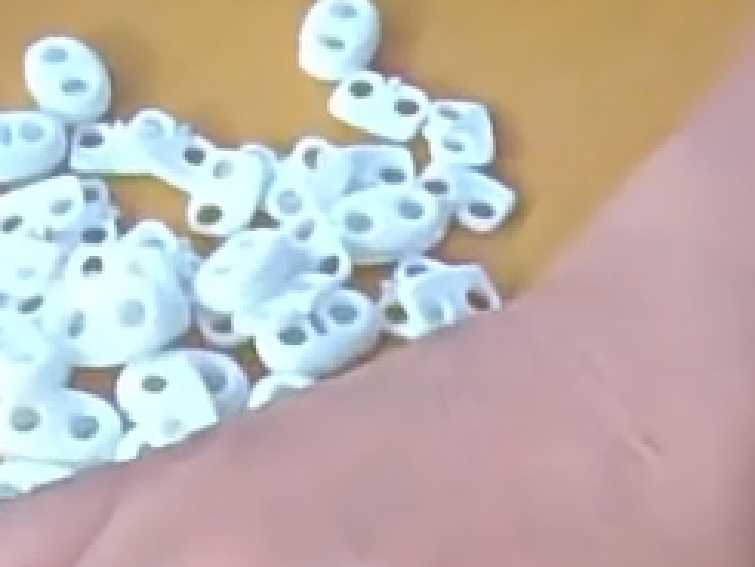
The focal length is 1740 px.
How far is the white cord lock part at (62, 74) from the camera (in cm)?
34.6
